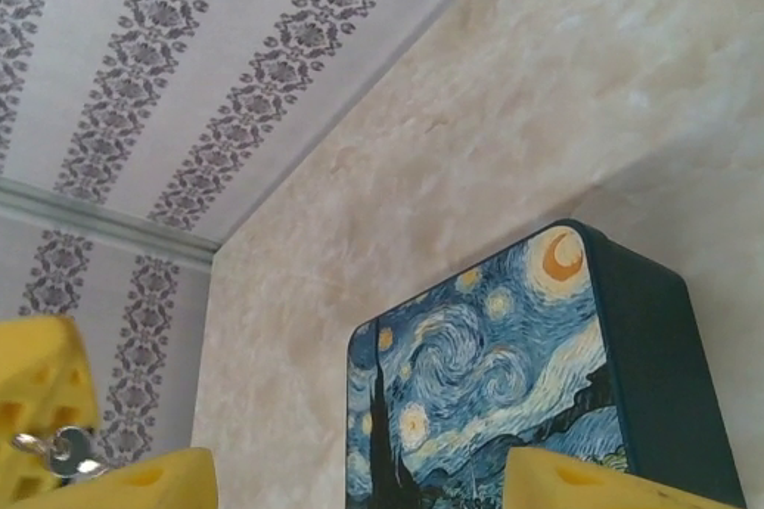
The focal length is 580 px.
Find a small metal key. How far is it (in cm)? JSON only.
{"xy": [67, 453], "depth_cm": 18.3}
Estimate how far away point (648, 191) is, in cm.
29.7
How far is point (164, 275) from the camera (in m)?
0.904
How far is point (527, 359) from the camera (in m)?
0.237
